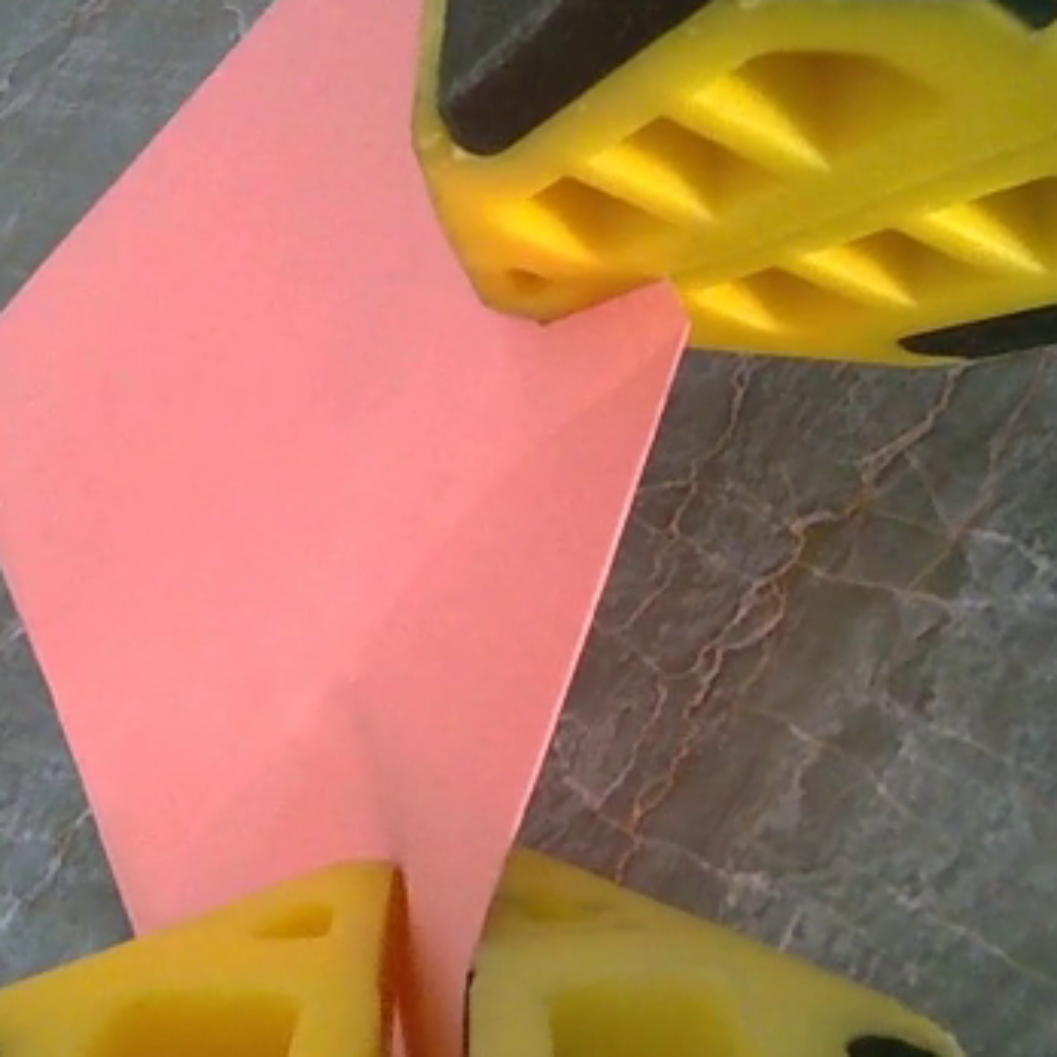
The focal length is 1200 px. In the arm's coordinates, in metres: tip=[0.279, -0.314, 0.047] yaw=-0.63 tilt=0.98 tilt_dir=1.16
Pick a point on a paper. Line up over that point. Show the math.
Paper: pixel (303, 528)
Spot straight below the gripper: (423, 912)
Gap right in the picture ≈ -0.026 m
Gap up in the picture ≈ 0.052 m
Picture right, in the arm's axes = (cos(yaw), sin(yaw)) = (cos(-0.63), sin(-0.63)) = (0.808, -0.589)
Picture up, in the arm's axes = (-sin(yaw), cos(yaw)) = (0.589, 0.808)
Move = gap right × picture right + gap up × picture up = -0.026 × (0.808, -0.589) + 0.052 × (0.589, 0.808) = (0.010, 0.057) m
Target = tip + move = (0.279, -0.314) + (0.010, 0.057) = (0.289, -0.257) m
Length of the move = √(0.010² + 0.057²) = 0.058 m
Lined up before moving (within 0.02 m)? 0.058 ≥ 0.02, so no
